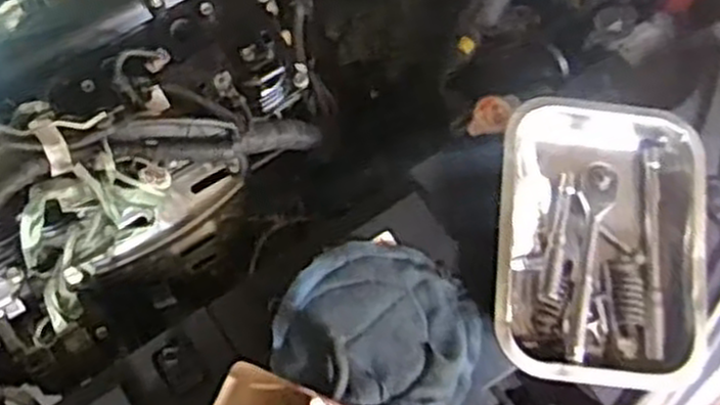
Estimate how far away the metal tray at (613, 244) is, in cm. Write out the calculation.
Opposite edges: (601, 103), (601, 386)
True span ≈ 25.9 cm
Span in pixels = 386 - 103 = 283 px
Focal length ≈ 810 px
Depth = focal length × true span / span in pixels = 810 × 25.9 / 283 = 74.1 cm
